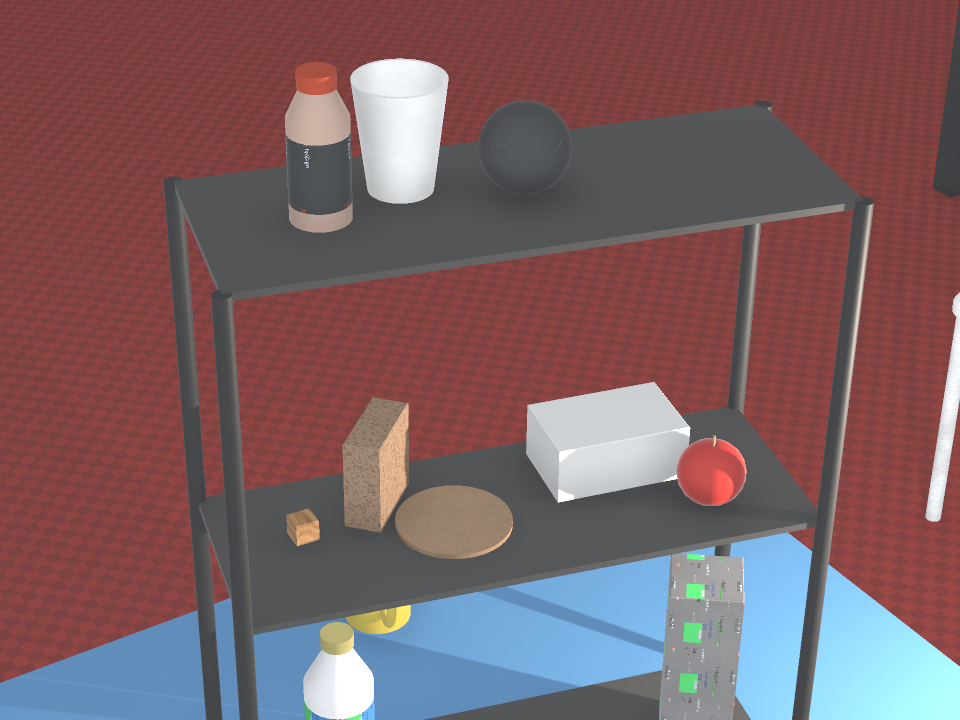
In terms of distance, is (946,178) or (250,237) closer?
(250,237)

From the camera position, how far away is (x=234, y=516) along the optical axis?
5.042 ft

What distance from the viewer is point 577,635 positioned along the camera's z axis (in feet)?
6.861

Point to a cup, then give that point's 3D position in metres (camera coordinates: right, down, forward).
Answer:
(399, 126), at (-0.060, -0.175, 1.523)

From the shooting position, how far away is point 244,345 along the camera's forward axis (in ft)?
14.028

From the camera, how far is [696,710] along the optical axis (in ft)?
6.203

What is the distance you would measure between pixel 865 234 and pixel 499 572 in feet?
1.324

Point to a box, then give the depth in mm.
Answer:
(605,441), 1742 mm

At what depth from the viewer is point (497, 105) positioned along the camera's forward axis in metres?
5.316

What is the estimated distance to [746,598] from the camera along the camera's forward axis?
2146 mm

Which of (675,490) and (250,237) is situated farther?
(675,490)

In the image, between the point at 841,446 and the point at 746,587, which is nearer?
the point at 841,446

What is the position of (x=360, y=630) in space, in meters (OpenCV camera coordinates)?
(-0.123, 0.279, 2.093)

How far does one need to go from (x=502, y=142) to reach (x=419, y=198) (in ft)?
0.268

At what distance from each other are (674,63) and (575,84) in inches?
12.34

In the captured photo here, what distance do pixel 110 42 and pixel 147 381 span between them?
1.790 metres

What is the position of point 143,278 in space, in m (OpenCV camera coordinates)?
(-0.748, -0.181, 4.515)

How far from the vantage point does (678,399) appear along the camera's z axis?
4.115 metres

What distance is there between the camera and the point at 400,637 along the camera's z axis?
82.11 inches
